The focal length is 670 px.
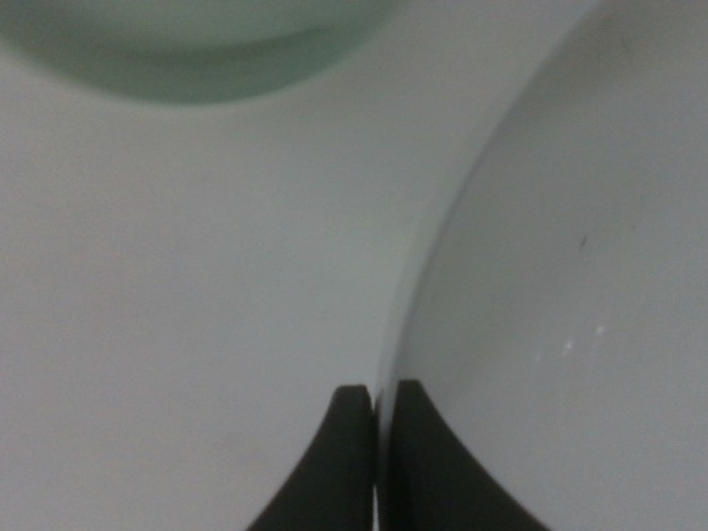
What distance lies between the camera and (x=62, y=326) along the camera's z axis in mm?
233

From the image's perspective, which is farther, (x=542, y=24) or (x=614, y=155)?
(x=542, y=24)

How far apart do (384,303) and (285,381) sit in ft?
0.155

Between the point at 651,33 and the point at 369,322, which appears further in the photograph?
the point at 369,322

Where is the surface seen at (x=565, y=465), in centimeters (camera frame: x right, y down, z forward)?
(4.6, 4.4, 14.5)

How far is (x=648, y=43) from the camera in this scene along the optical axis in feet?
0.424

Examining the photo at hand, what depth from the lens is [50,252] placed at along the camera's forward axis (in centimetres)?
23.1

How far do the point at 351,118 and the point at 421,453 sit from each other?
6.97 inches

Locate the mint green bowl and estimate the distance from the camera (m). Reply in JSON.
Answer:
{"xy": [180, 43], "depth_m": 0.235}

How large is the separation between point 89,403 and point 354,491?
183 mm

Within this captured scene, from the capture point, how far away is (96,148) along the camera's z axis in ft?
0.762

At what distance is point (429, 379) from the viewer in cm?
13.5

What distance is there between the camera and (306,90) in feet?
0.800

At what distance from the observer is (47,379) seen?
0.767 feet

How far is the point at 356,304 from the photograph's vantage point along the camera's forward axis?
0.830ft

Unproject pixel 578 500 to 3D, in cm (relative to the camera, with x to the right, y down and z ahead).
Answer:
(5.0, 5.2, 14.8)

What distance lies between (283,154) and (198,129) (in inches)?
1.22

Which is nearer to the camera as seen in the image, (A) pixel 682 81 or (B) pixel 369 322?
(A) pixel 682 81
